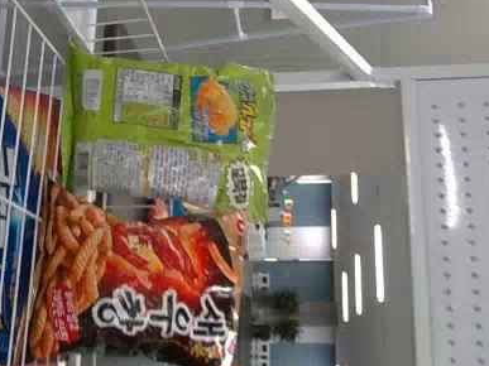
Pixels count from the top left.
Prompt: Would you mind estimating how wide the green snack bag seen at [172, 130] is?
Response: My estimate is 134 mm.

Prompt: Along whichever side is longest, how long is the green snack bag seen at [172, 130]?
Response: Estimated 213 mm.

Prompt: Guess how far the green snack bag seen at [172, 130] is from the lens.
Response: Somewhere near 490 mm.

